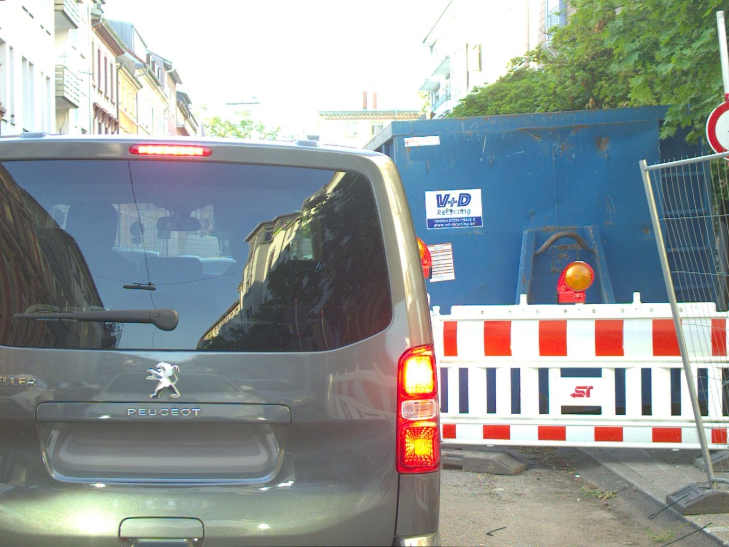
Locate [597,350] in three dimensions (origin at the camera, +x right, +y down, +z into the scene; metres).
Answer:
(1.60, 0.53, 10.75)

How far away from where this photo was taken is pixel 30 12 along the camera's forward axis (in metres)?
42.4

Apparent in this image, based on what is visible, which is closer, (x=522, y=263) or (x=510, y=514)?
(x=510, y=514)

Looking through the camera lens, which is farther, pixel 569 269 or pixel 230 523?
pixel 569 269

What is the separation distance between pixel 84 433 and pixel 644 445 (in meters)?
6.52

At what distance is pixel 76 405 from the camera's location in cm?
475

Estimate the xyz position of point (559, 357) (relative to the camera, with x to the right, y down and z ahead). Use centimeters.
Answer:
(136, 58, 1088)

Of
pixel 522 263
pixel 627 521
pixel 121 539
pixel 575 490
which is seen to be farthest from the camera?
pixel 522 263

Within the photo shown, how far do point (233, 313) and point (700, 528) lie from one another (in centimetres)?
445

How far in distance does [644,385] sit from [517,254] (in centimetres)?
142

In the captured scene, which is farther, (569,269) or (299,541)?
(569,269)

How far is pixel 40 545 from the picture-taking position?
4.75 meters

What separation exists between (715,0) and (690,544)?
14.6 feet

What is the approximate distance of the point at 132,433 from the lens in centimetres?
477

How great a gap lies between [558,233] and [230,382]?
7.83m

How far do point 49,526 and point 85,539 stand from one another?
0.41 ft

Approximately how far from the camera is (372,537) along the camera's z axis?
4.94 metres

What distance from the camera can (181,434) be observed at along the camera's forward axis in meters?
4.81

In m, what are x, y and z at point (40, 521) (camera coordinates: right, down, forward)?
(-0.99, 0.75, 4.76)

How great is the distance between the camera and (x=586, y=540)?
28.0 ft

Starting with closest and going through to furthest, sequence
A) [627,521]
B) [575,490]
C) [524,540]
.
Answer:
[524,540] → [627,521] → [575,490]

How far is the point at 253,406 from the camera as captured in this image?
478 cm

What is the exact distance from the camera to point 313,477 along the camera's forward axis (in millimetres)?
4843
